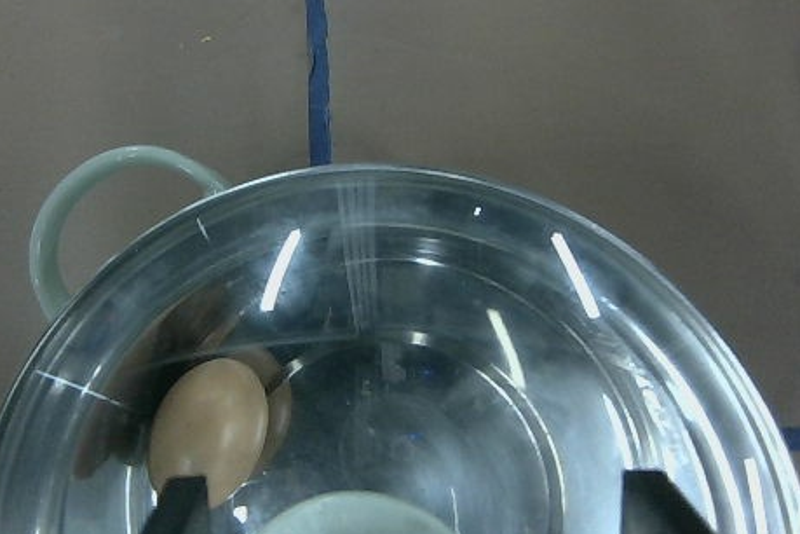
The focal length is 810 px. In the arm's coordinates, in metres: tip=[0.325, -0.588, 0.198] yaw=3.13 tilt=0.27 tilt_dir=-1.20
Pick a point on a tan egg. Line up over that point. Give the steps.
Tan egg: at (213, 417)
Where the gripper would land: (427, 411)
Error right in the picture: about -0.077 m
Error up in the picture: about 0.002 m
Picture right, in the arm's axes = (cos(yaw), sin(yaw)) = (cos(3.13), sin(3.13)) = (-1.000, 0.012)
Picture up, in the arm's axes = (-sin(yaw), cos(yaw)) = (-0.012, -1.000)
Move = error right * picture right + error up * picture up = -0.077 * (-1.000, 0.012) + 0.002 * (-0.012, -1.000) = (0.077, -0.003) m
Goal = tip + move = (0.325, -0.588) + (0.077, -0.003) = (0.402, -0.591) m
Length of the move = sqrt(0.077^2 + (-0.003)^2) = 0.077 m
Lined up before moving (within 0.02 m)? 0.077 >= 0.02, so no
